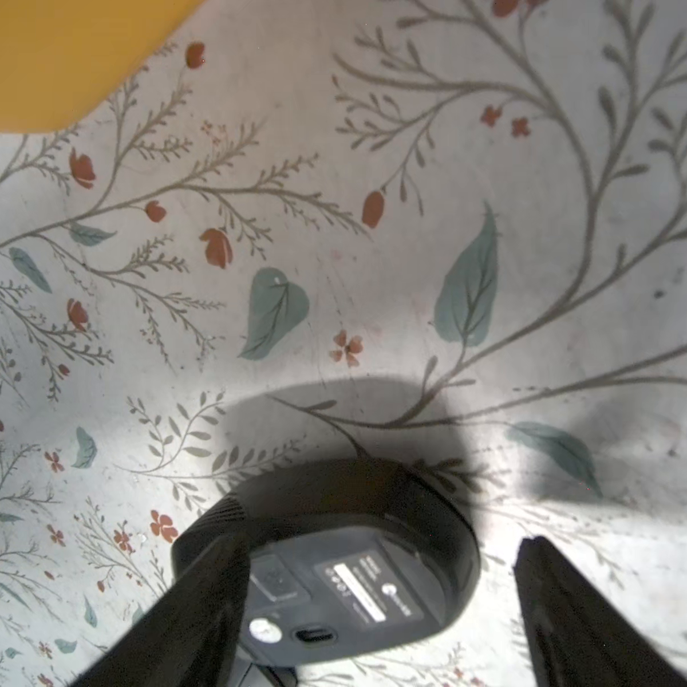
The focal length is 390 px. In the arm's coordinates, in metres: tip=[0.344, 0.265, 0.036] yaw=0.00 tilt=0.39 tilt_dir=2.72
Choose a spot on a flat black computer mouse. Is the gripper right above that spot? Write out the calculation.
Flat black computer mouse: at (347, 570)
Spot straight below the gripper: (393, 543)
Gap right in the image ≈ -0.012 m
Gap up in the image ≈ -0.011 m
Image right, in the arm's axes = (cos(yaw), sin(yaw)) = (cos(0.00), sin(0.00)) = (1.000, 0.000)
Image up, in the arm's axes = (-sin(yaw), cos(yaw)) = (0.000, 1.000)
Move = gap right × image right + gap up × image up = -0.012 × (1.000, 0.000) + (-0.011) × (0.000, 1.000) = (-0.012, -0.011) m
New position = tip + move = (0.344, 0.265) + (-0.012, -0.011) = (0.332, 0.254) m
Length of the move = √((-0.012)² + (-0.011)²) = 0.016 m
Lined up (within 0.02 m)? 0.016 < 0.02, so yes
